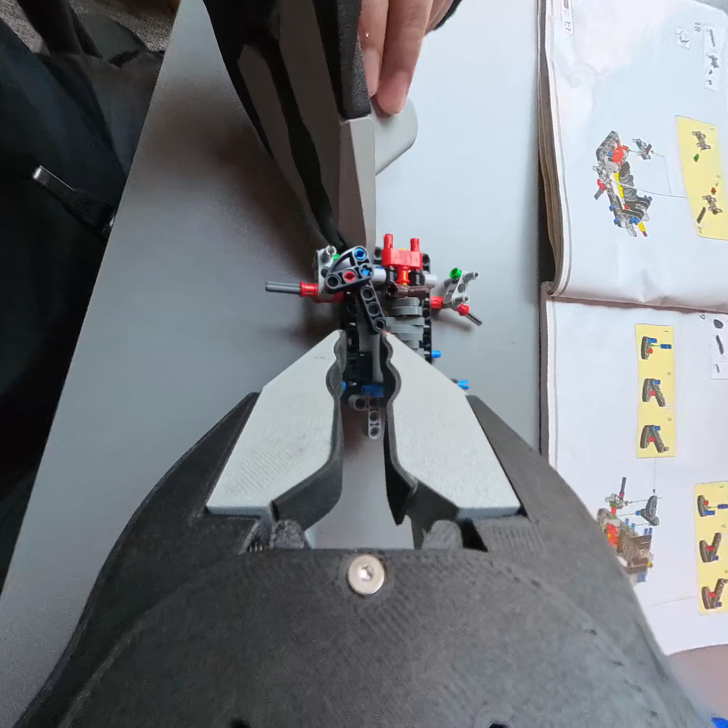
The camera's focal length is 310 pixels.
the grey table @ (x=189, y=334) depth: 162 mm
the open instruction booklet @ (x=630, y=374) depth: 226 mm
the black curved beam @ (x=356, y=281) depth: 141 mm
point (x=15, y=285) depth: 148 mm
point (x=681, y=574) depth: 232 mm
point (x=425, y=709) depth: 37 mm
